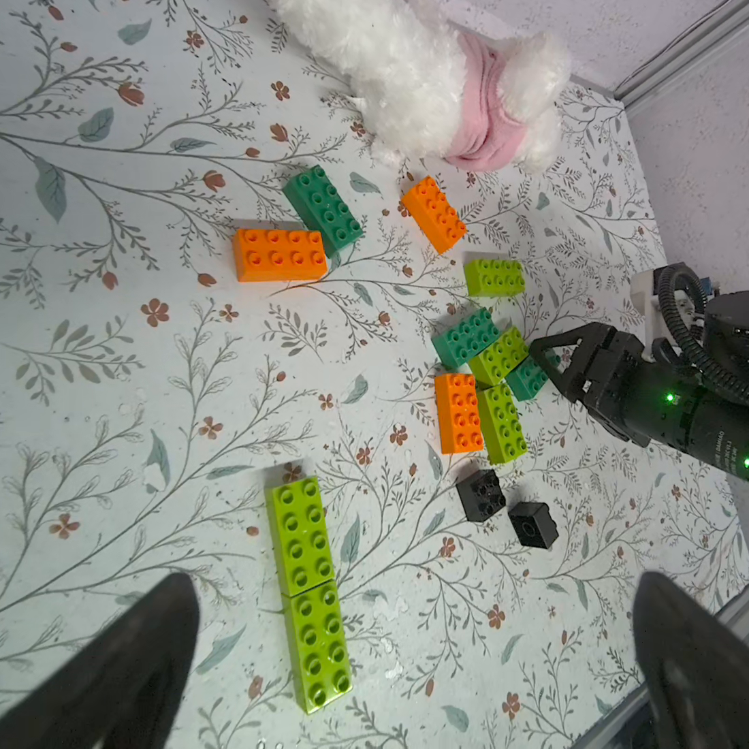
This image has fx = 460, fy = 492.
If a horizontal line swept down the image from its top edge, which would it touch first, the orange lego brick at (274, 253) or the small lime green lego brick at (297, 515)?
The orange lego brick.
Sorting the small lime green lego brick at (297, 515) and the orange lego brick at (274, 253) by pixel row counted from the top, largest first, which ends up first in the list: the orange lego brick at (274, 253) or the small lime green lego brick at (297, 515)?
The small lime green lego brick.
